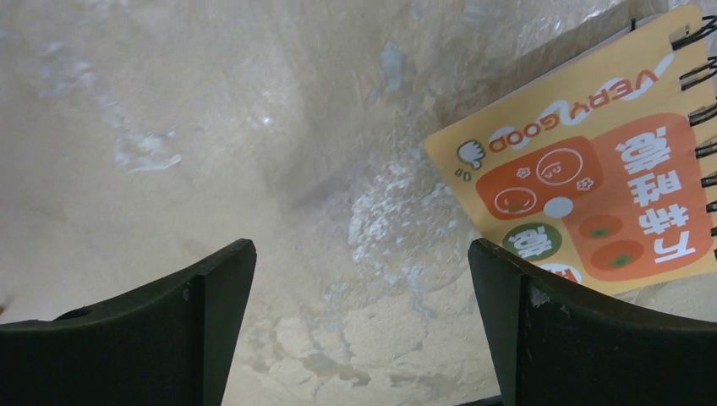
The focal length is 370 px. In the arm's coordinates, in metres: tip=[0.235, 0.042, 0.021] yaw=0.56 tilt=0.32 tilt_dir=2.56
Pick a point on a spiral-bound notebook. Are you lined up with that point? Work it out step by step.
Spiral-bound notebook: at (578, 165)
Going straight down, the gripper lands at: (366, 222)
Gap right in the picture ≈ 0.074 m
Gap up in the picture ≈ 0.039 m
Picture right, in the arm's axes = (cos(yaw), sin(yaw)) = (cos(0.56), sin(0.56)) = (0.847, 0.531)
Picture up, in the arm's axes = (-sin(yaw), cos(yaw)) = (-0.531, 0.847)
Move = gap right × picture right + gap up × picture up = 0.074 × (0.847, 0.531) + 0.039 × (-0.531, 0.847) = (0.042, 0.072) m
Target = tip + move = (0.235, 0.042) + (0.042, 0.072) = (0.277, 0.114) m
Length of the move = √(0.042² + 0.072²) = 0.083 m
Lined up (within 0.02 m)? 0.083 ≥ 0.02, so no
